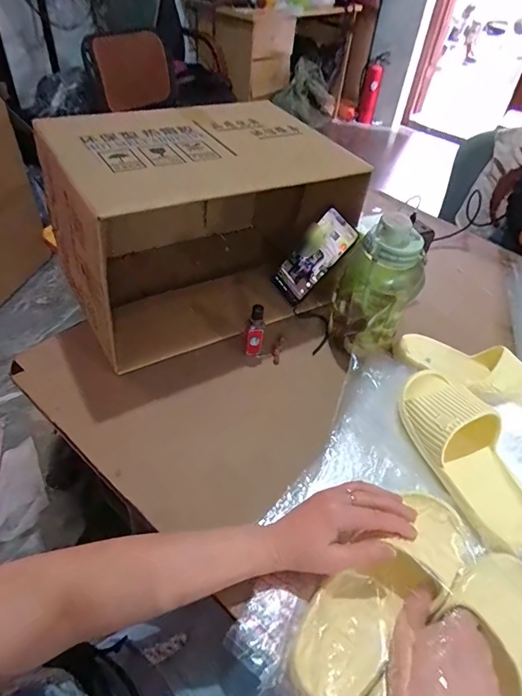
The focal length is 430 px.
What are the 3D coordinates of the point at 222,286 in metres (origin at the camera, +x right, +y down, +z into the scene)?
(-0.066, -0.104, 0.748)

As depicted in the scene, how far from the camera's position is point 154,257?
2.768ft

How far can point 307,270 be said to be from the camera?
726 millimetres

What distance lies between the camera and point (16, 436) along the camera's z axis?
1.253 m

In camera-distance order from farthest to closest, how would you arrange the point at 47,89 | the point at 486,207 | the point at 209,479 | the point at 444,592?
1. the point at 47,89
2. the point at 486,207
3. the point at 209,479
4. the point at 444,592

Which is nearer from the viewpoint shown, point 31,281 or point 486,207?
point 486,207

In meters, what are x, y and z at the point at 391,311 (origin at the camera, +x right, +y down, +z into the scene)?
(0.190, -0.052, 0.639)

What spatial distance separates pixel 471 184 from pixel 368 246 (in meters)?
0.993

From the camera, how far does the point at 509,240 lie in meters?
1.151

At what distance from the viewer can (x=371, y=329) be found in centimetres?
67.9

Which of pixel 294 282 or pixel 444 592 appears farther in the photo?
pixel 294 282

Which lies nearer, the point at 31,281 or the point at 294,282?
the point at 294,282

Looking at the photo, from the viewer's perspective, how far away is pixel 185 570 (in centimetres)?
40.1

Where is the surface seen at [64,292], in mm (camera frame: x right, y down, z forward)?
(-845, -234, 1857)

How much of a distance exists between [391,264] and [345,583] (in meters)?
0.399

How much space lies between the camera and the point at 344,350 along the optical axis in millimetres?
705

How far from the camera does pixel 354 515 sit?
1.410 feet

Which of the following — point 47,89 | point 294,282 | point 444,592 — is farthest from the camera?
point 47,89

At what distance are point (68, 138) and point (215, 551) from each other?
531 millimetres

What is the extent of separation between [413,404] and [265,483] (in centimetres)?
23.6

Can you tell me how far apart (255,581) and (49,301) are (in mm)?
1695

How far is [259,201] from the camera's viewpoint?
2.876 feet

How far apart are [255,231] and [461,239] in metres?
0.483
